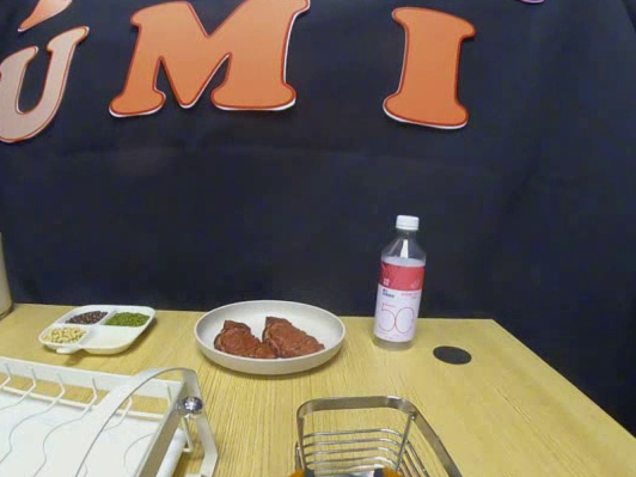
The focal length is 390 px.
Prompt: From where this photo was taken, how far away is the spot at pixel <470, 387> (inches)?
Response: 15.0 in or so.

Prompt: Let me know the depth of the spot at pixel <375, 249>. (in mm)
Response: It's roughly 641 mm from the lens.

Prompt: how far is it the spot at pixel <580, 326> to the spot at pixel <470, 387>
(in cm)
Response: Roughly 47.4 cm in a straight line.

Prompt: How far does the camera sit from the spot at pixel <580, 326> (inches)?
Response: About 26.2 in from the camera.

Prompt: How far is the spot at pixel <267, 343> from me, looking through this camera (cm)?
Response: 44.6 cm, roughly.

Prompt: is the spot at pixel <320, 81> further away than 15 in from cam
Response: yes

